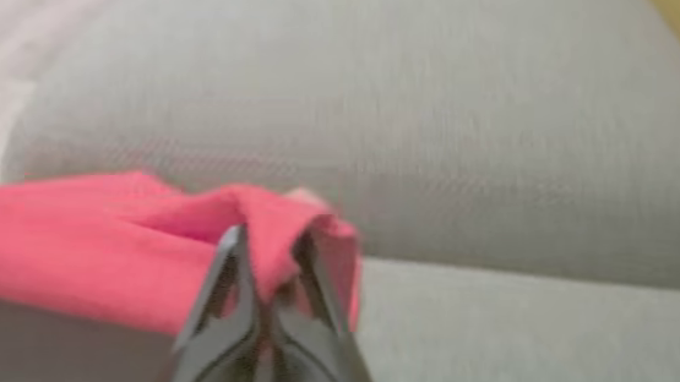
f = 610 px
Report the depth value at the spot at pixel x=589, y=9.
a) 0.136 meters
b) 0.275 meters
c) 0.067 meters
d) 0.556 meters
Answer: d
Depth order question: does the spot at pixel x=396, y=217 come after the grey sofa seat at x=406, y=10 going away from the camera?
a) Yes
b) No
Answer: b
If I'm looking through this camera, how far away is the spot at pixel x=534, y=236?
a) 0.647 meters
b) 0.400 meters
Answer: b
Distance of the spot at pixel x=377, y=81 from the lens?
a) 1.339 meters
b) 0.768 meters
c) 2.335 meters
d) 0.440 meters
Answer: d
